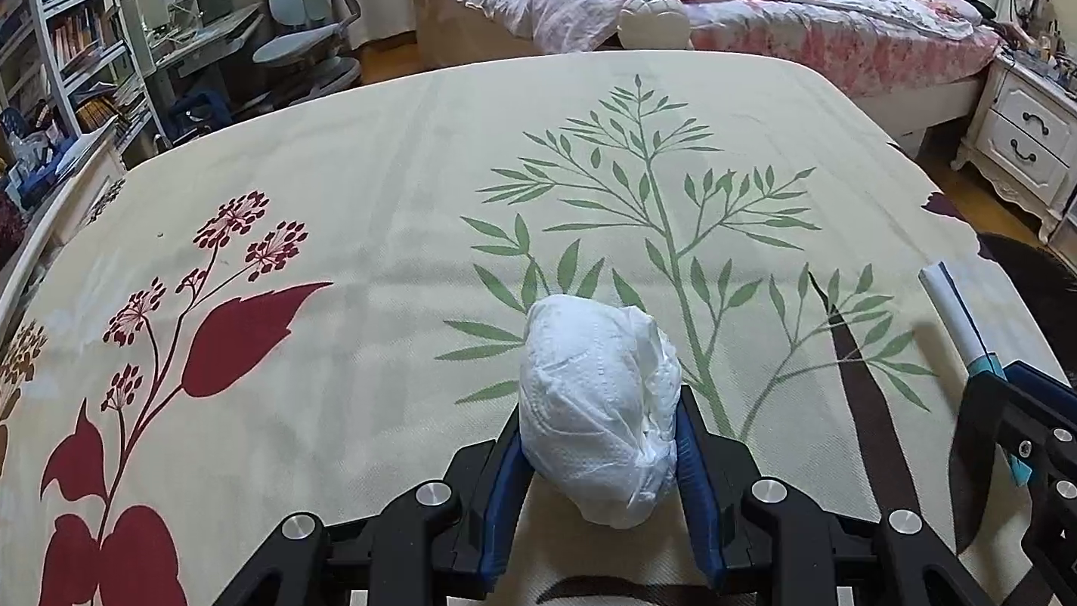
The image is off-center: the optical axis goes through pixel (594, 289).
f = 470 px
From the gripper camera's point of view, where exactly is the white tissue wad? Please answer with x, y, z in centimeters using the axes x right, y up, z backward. (0.0, -1.8, -9.3)
